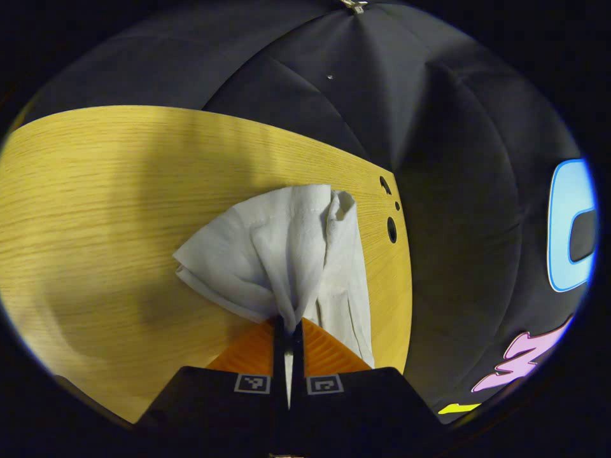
Tell me the distance from the viewpoint to the spot at <115, 211>.
~70 millimeters
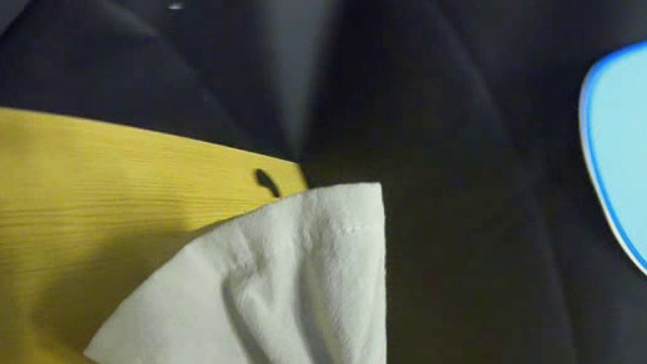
Tell me the distance from the viewpoint to the spot at <146, 201>.
~298 millimeters
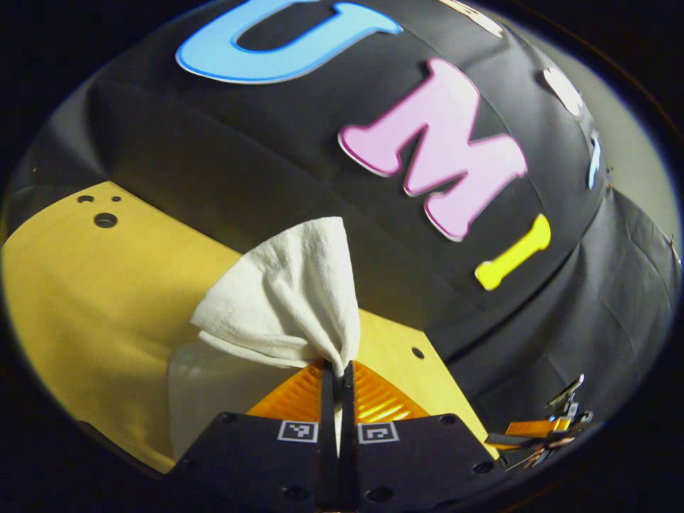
Tell me the distance from the viewpoint to the spot at <343, 141>.
~278 millimeters
